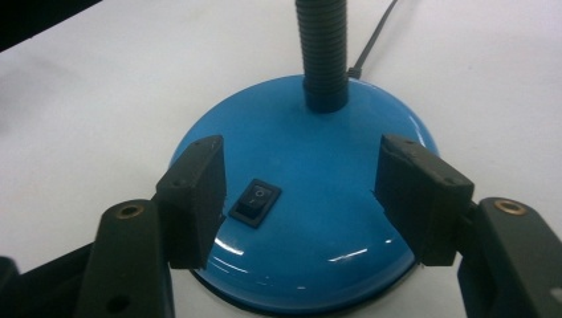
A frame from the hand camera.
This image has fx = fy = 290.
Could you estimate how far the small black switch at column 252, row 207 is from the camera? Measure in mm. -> It's roughly 122 millimeters from the lens.
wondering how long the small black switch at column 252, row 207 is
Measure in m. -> Looks like 0.020 meters.
